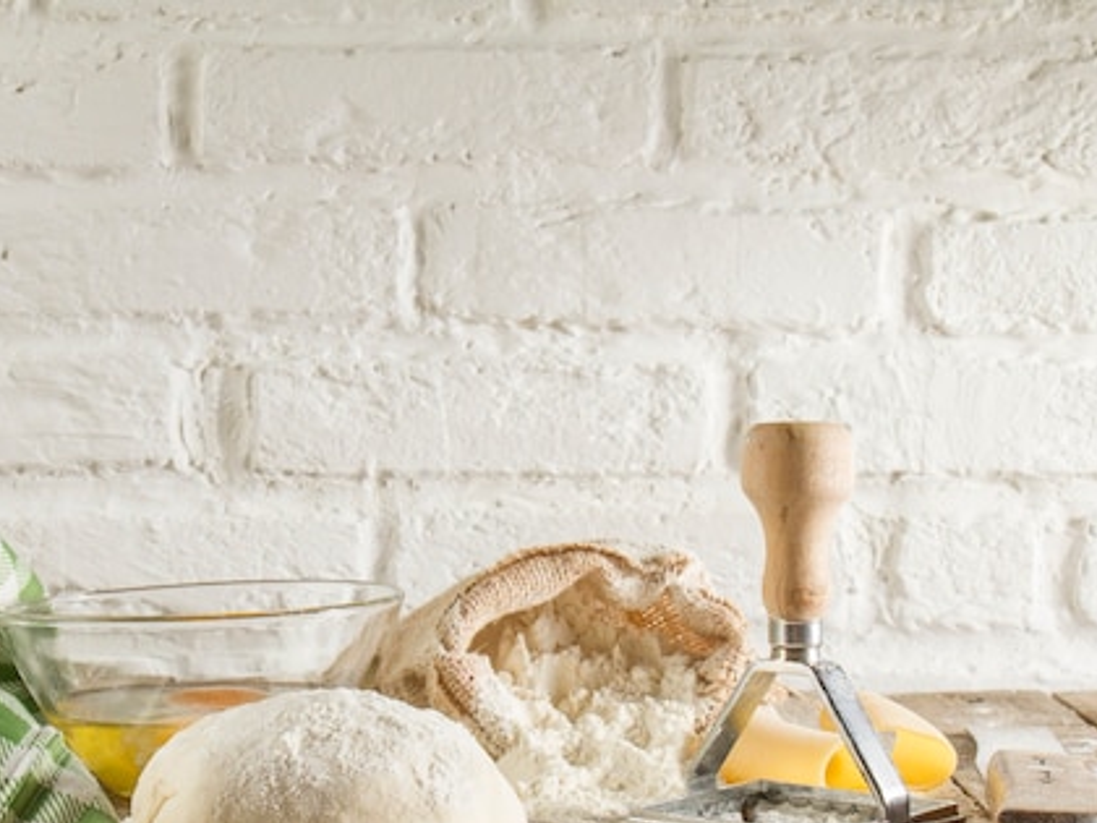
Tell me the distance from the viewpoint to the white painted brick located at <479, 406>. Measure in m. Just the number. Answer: 1.124
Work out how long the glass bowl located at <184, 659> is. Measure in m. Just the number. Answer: 0.123
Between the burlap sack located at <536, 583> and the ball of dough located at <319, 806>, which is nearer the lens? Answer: ball of dough
